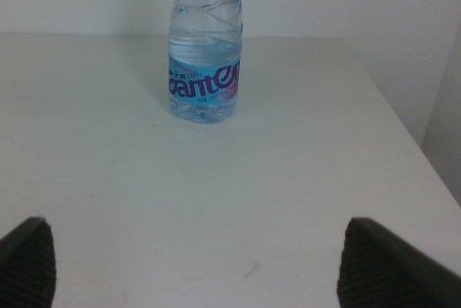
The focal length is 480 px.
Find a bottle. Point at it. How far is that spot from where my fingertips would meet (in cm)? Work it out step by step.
Where the fingertips would meet: pixel (201, 249), depth: about 11.9 cm
Bottle: pixel (206, 29), depth: about 40.8 cm
Ahead = object depth - fingertip depth = 40.8 - 11.9 = 28.9 cm
Right of the fingertips: about 2.0 cm
Down from the fingertips: about -10.8 cm
Distance = sqrt(ahead^2 + right^2 + down^2) = sqrt(28.9^2 + 2.0^2 + (-10.8)^2) = 30.9 cm
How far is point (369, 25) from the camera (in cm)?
63.2
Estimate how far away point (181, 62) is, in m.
0.428
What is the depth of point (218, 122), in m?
0.460
